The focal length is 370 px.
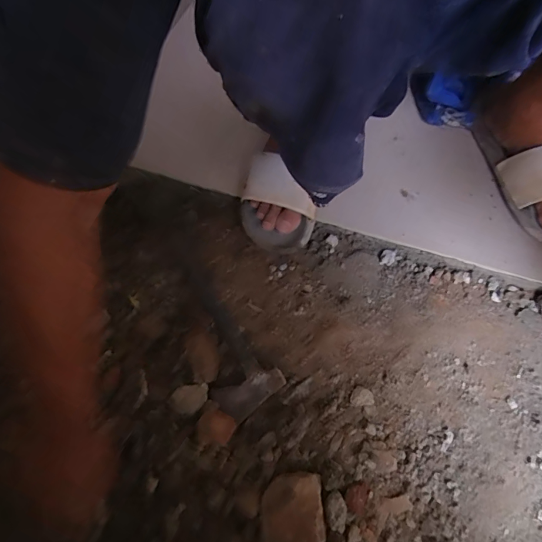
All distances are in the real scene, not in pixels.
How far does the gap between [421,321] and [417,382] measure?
82mm

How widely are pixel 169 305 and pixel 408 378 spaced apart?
1.130ft

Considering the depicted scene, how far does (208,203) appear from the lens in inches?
23.68

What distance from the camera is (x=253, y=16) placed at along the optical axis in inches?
8.32

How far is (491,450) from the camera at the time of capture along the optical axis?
0.455 meters

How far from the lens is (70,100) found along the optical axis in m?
0.222

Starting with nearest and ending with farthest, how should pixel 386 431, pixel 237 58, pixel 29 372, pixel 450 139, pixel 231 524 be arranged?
pixel 237 58, pixel 231 524, pixel 386 431, pixel 29 372, pixel 450 139

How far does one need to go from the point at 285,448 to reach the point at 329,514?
0.270 ft

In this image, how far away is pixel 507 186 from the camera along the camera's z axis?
1.780 feet

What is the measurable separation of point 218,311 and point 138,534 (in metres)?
0.279

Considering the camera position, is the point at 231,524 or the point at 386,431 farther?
the point at 386,431

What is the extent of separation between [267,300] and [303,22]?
1.266 ft

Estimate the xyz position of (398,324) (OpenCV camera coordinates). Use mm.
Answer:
(177, 73, 516)

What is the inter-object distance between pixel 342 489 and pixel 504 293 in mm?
348

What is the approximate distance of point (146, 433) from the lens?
1.526 feet

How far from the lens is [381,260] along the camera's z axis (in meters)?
0.557

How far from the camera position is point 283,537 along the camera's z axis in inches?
16.03

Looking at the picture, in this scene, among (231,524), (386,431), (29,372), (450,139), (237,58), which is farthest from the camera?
(450,139)

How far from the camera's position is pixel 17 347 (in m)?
0.533

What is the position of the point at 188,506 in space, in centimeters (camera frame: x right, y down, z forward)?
(-9.6, 27.6, 43.7)

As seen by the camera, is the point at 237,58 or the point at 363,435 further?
the point at 363,435

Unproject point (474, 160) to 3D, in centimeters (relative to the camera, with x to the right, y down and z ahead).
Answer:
(32.2, -17.5, 59.0)
